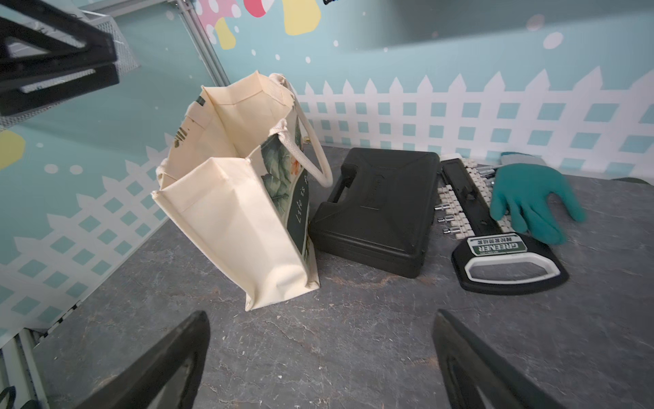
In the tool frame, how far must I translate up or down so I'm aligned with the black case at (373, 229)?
Down by 0.116 metres
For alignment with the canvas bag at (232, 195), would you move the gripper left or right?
Left
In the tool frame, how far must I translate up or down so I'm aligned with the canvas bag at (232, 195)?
Down by 0.032 metres
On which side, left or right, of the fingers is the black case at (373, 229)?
Right
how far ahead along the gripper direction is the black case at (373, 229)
0.244 metres
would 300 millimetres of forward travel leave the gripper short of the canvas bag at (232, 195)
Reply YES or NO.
NO
